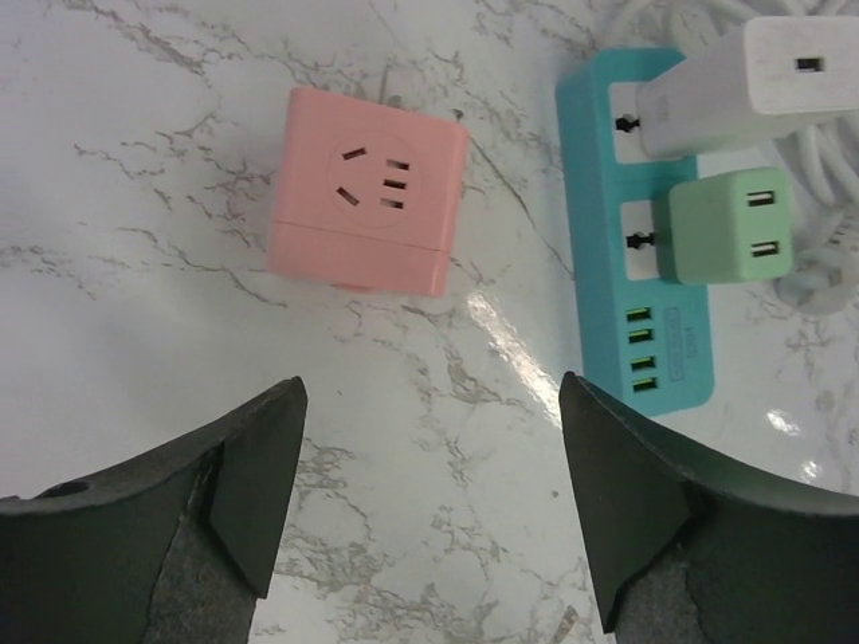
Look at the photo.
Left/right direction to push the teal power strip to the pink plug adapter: left.
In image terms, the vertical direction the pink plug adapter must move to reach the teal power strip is down.
